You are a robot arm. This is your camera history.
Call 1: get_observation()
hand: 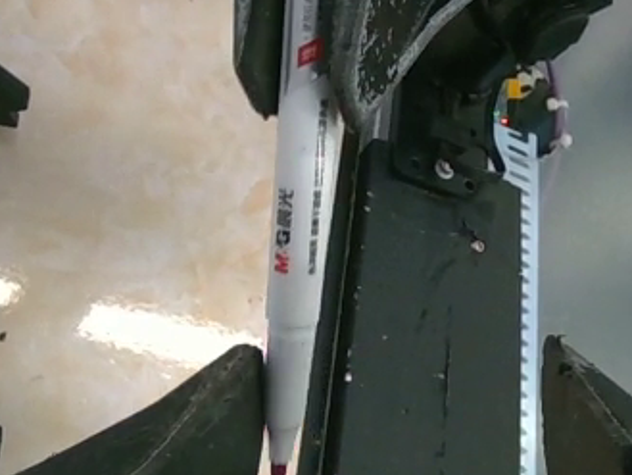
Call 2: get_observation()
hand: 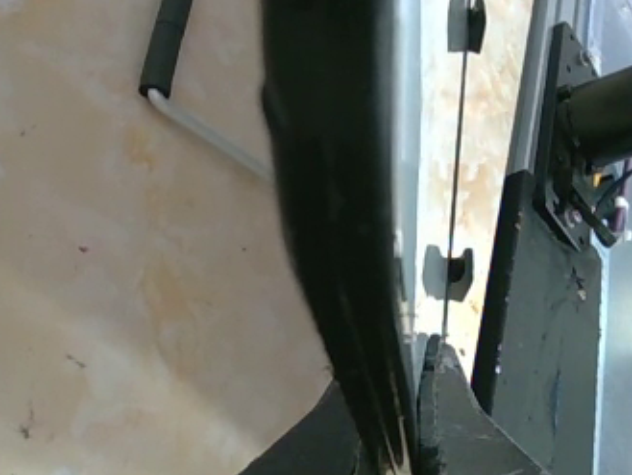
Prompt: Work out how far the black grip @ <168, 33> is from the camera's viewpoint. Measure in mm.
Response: 268 mm

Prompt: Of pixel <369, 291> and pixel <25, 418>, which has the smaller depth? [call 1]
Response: pixel <25, 418>

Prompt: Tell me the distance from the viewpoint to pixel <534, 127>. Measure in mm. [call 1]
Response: 529 mm

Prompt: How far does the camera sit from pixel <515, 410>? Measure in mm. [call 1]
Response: 428 mm

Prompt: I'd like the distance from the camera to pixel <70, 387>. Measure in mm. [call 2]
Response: 214 mm

